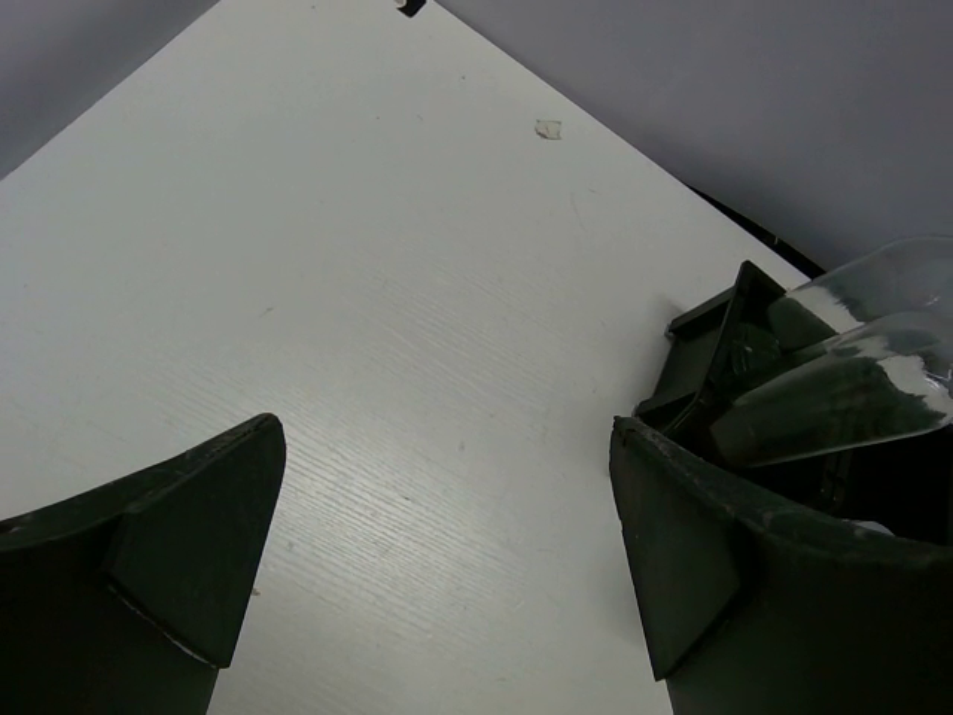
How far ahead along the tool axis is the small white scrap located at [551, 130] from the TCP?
41.7 cm
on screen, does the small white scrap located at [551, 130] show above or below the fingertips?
above
